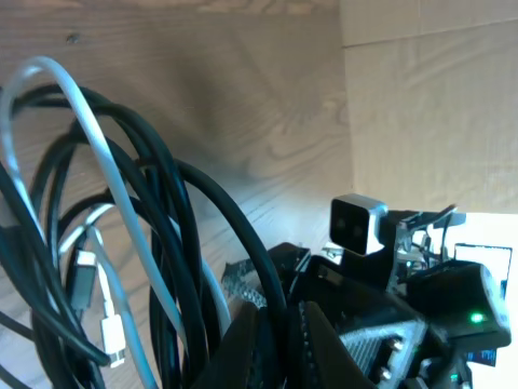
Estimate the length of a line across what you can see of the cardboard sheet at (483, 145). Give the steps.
Actual span ~ 38.7 cm
Edge pixels: (483, 26), (483, 211)
Span in pixels = 211 - 26 = 185 px
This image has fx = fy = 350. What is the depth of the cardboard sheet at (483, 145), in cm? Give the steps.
Distance = focal length * actual span / span in pixels = 350 * 38.7 / 185 = 73.2 cm
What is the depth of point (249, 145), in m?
0.484
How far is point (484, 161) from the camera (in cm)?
75.5
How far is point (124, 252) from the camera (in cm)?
31.2
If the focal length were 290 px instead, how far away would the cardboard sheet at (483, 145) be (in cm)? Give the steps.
Distance = focal length * actual span / span in pixels = 290 * 38.7 / 185 = 60.7 cm
